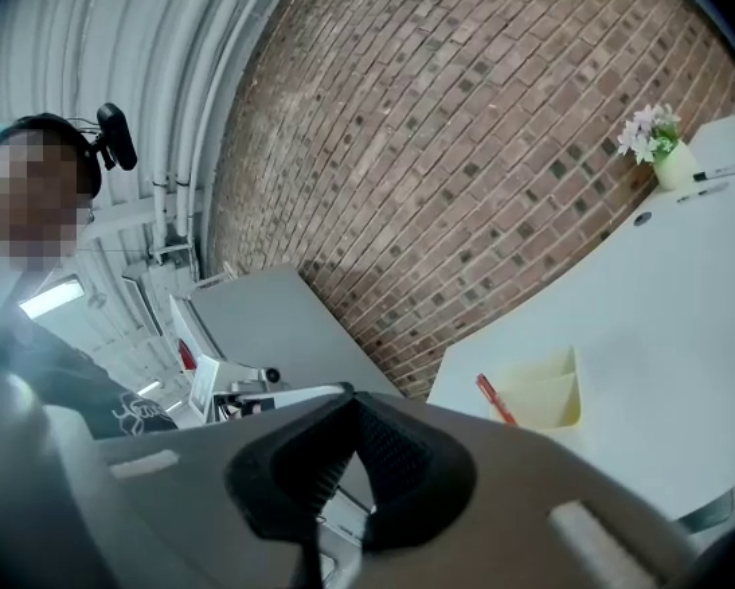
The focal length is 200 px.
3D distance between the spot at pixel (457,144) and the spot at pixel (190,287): 249 centimetres.
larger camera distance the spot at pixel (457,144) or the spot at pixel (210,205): The spot at pixel (210,205).
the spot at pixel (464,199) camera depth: 54 centimetres.
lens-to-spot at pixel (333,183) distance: 73 centimetres.
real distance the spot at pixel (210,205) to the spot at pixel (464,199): 180 centimetres.
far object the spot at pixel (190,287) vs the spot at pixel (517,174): The spot at pixel (190,287).
